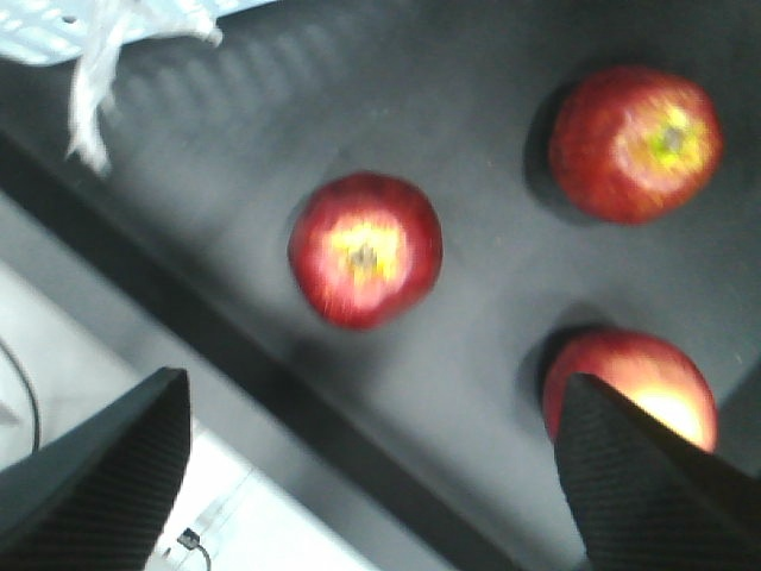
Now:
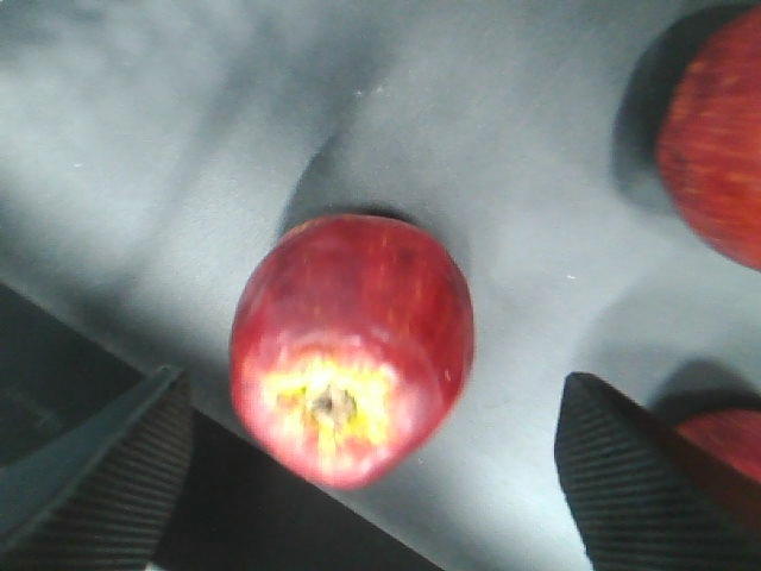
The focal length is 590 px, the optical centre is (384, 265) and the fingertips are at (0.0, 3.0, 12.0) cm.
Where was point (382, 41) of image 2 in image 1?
[388, 83]
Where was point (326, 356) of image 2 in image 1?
[365, 221]
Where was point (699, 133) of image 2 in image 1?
[566, 133]
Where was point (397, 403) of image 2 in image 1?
[402, 255]
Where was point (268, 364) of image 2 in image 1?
[329, 228]
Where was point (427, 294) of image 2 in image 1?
[419, 206]
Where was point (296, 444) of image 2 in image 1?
[342, 280]
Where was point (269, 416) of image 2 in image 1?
[327, 262]
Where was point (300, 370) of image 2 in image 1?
[349, 229]
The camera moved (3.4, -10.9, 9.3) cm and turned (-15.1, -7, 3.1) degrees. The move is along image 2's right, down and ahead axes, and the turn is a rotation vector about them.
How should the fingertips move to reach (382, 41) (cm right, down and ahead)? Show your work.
In image 1: (388, 83)
Lens distortion: small
Without the rotation = (388, 83) rotated by (15.1, 7, -3.1) degrees = (450, -112)
Parallax in y = -112 - 41 = -153 px
Pixels from centre = -112 - 265 = -377 px
Depth = (focal length * move down - pixels from centre * move ahead) / parallax = (590 * (-10.9) - (-377) * 9.3) / (-153) = (-6431 - (-3506.1)) / (-153) = -2924.9 / (-153) = 19.1 cm
Right of the camera = (x - centre x) * depth / focal length = (382 - 384) * 19.1 / 590 = -0.1 cm
Down from the camera = (y - centre y) * depth / focal length = (41 - 265) * 19.1 / 590 = -7.3 cm
From the fingertips = (right, down, depth) - fingertips = (-0.1, -7.3, 19.1) - (0.0, 3.0, 12.0) = (-0.1, -10.3, 7.1) cm
Between the fingers? no
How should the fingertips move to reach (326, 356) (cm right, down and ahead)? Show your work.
In image 1: (365, 221)
Lens distortion: small
Without the rotation = (365, 221) rotated by (15.1, 7, -3.1) degrees = (432, 56)
Parallax in y = 56 - 356 = -300 px
Pixels from centre = 56 - 265 = -209 px
Depth = (focal length * move down - pixels from centre * move ahead) / parallax = (590 * (-10.9) - (-209) * 9.3) / (-300) = (-6431 - (-1943.7)) / (-300) = -4487.3 / (-300) = 15.0 cm
Right of the camera = (x - centre x) * depth / focal length = (326 - 384) * 15.0 / 590 = -1.5 cm
Down from the camera = (y - centre y) * depth / focal length = (356 - 265) * 15.0 / 590 = 2.3 cm
From the fingertips = (right, down, depth) - fingertips = (-1.5, 2.3, 15.0) - (0.0, 3.0, 12.0) = (-1.5, -0.7, 3.0) cm
Between the fingers? no
